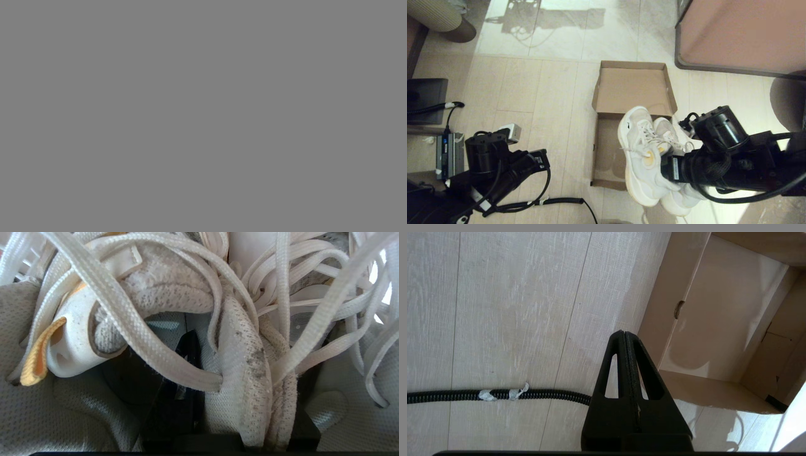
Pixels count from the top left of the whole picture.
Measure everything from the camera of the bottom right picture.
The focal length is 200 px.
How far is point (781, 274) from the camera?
1.437 ft

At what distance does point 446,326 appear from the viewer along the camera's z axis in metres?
0.363

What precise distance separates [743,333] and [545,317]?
452 mm

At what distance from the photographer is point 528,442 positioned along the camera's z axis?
0.472 m

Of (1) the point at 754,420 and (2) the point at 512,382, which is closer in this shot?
(2) the point at 512,382

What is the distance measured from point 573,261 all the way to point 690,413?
464 mm

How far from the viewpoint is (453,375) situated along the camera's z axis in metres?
0.391

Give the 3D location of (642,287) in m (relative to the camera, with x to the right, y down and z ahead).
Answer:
(0.070, -0.118, 0.399)

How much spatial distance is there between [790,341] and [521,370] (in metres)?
0.572

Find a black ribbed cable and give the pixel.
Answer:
(500, 394)

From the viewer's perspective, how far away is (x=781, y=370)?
0.435 meters

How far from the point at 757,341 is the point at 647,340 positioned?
31.1cm

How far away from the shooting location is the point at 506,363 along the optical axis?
40.3 cm

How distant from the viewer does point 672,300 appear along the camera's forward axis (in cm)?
32.5

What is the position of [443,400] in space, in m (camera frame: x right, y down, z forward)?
(-0.319, 0.105, 0.392)

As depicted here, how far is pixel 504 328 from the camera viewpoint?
38.2cm
